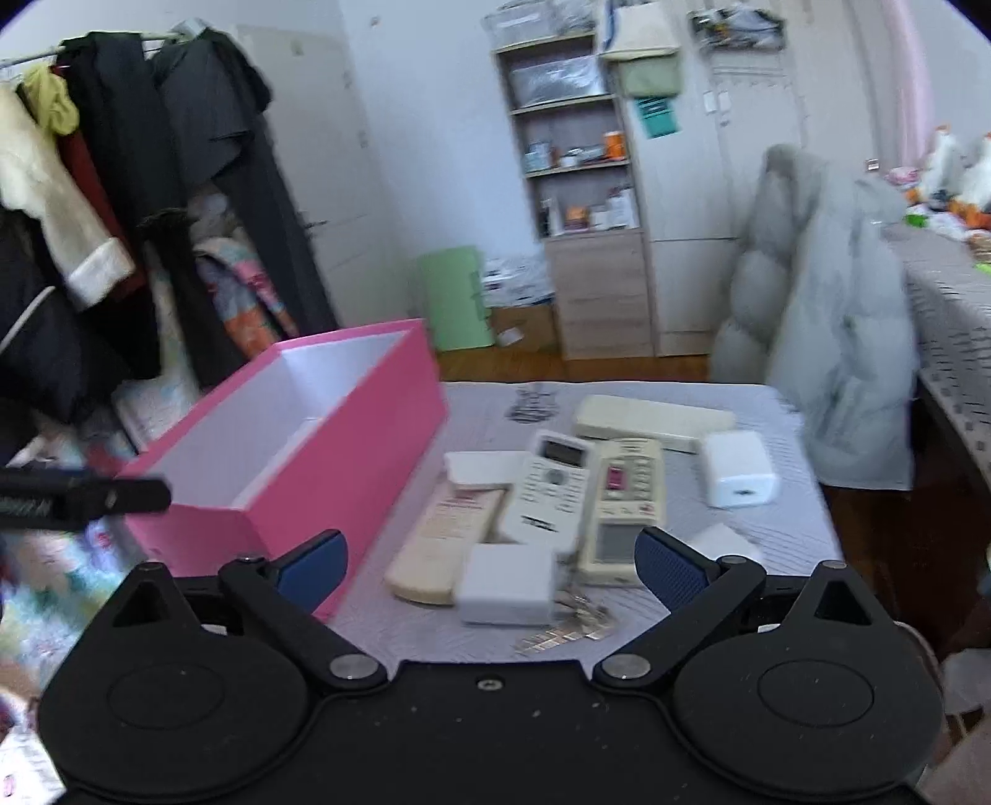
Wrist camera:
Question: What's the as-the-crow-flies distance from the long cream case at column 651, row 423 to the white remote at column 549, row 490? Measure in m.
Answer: 0.124 metres

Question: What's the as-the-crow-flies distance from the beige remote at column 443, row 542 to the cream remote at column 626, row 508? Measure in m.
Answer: 0.132 metres

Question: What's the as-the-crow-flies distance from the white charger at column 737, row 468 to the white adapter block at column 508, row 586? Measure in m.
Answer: 0.188 metres

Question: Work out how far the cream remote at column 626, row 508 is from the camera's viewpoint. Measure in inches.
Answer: 12.4 inches

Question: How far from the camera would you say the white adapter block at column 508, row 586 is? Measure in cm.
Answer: 26.4 centimetres

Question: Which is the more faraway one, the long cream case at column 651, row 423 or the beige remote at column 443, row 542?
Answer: the long cream case

